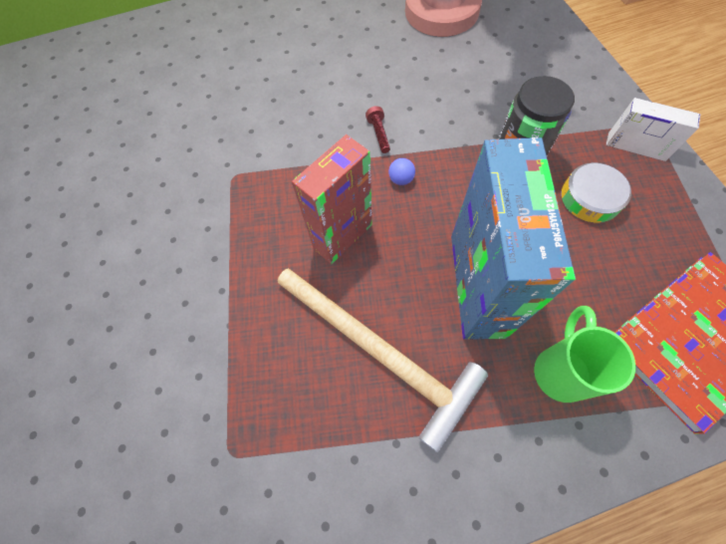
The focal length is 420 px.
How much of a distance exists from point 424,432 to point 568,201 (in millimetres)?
384

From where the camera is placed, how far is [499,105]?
2.307 feet

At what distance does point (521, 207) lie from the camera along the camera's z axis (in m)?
0.385

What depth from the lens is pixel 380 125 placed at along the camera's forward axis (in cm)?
66.8

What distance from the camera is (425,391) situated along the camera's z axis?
0.508 m

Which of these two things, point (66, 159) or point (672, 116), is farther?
point (66, 159)

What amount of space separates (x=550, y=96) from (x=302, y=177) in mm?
339

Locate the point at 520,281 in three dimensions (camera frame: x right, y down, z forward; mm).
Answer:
(134, 8, 360)

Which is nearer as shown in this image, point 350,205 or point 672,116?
point 350,205

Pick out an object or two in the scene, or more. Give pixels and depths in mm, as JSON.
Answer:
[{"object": "box", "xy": [509, 240], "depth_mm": 372}, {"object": "hammer", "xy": [396, 363], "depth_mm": 519}, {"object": "mug", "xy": [589, 360], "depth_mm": 520}, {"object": "book", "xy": [696, 343], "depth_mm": 524}]

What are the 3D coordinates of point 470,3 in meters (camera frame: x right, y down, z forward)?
(0.195, -0.487, 0.752)

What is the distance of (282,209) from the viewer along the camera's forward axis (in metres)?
0.638

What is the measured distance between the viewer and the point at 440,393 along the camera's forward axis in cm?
50.4

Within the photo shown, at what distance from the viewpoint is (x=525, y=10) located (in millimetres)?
790

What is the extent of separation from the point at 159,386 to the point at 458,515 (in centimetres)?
39.6

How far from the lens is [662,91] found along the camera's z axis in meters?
1.473

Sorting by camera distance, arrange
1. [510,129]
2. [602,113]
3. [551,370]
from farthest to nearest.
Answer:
[602,113]
[510,129]
[551,370]

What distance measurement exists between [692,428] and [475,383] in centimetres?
25.7
